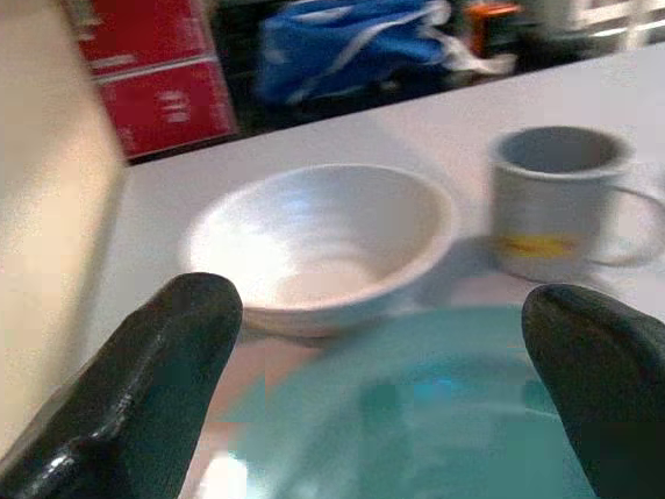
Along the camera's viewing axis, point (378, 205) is 33.6 cm out.
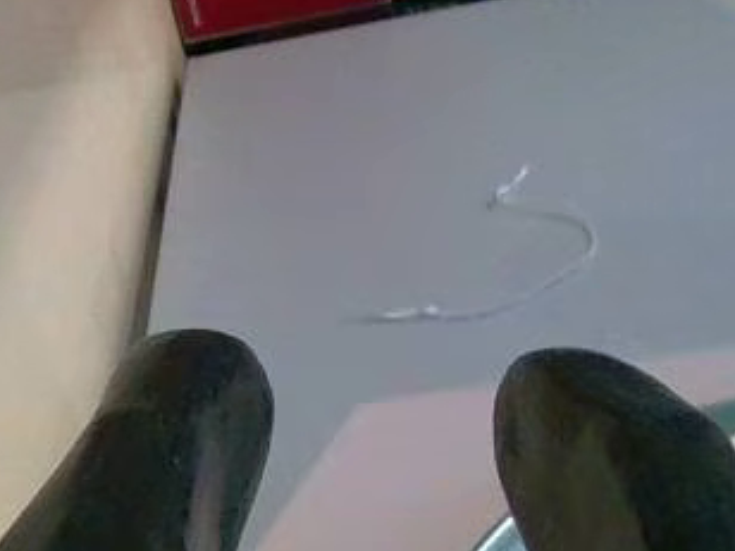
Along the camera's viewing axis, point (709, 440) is 7.6 cm out.
